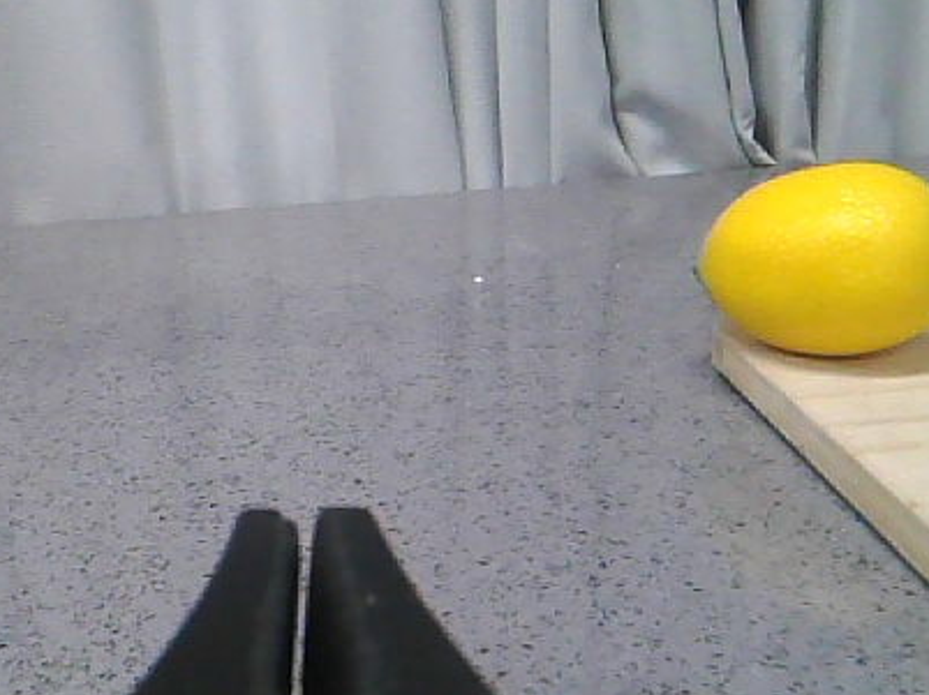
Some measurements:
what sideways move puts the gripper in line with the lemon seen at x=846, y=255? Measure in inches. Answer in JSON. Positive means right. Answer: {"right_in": 7.1}
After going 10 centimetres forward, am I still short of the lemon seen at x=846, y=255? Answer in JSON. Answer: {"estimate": true}
